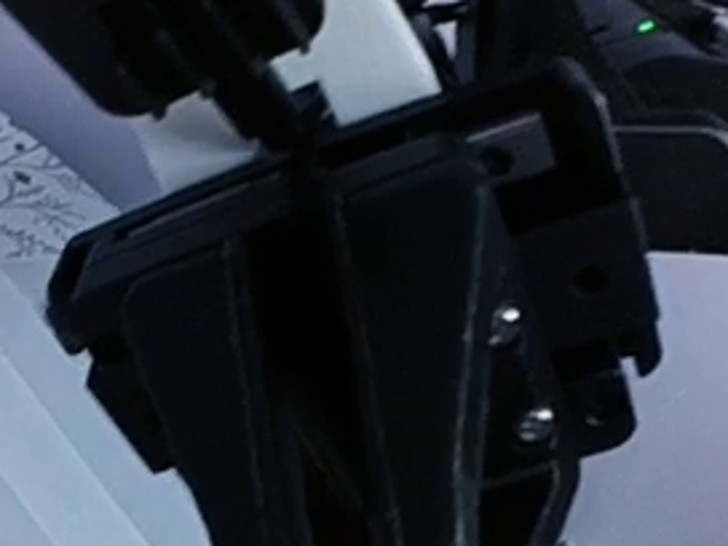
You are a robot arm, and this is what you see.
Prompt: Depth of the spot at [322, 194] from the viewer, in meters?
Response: 0.135 m.

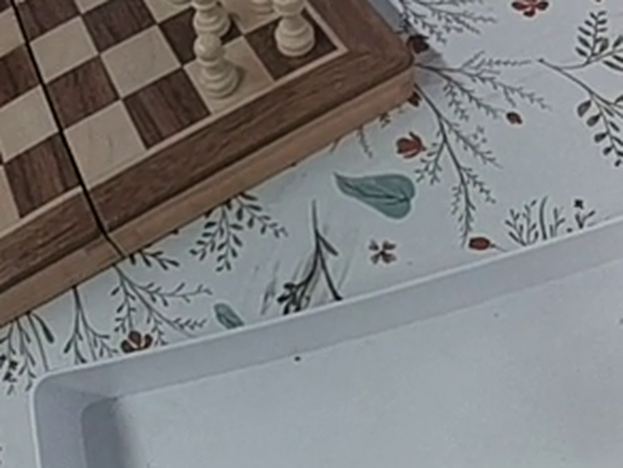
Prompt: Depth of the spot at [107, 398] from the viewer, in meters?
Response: 0.264 m.

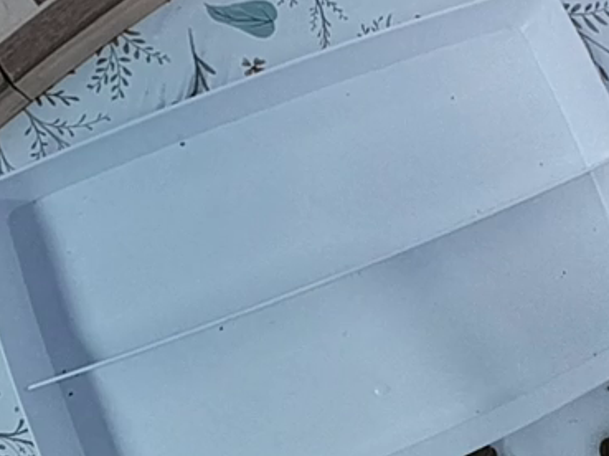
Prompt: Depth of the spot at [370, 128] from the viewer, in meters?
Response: 0.239 m.

